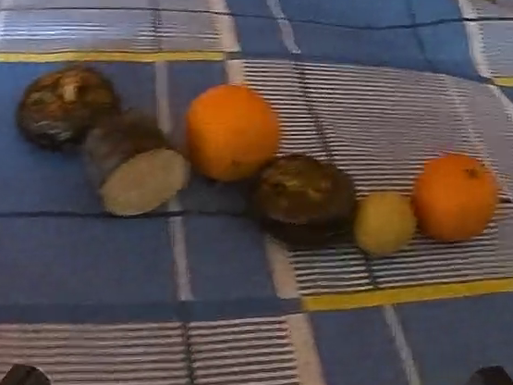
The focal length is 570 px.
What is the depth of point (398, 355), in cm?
20.4
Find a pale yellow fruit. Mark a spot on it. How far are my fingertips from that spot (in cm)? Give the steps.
Where the fingertips would meet: at (256, 359), depth ~ 13.1 cm
Pale yellow fruit: at (382, 219), depth ~ 22.4 cm
Forward = object depth - fingertip depth = 22.4 - 13.1 = 9.3 cm
Right of the fingertips ~ 5.0 cm
Down from the fingertips ~ -3.1 cm
Distance = sqrt(forward**2 + right**2 + down**2) = sqrt(9.3**2 + 5.0**2 + (-3.1)**2) = 11.0 cm
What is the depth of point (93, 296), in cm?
20.0
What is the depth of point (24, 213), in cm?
21.7
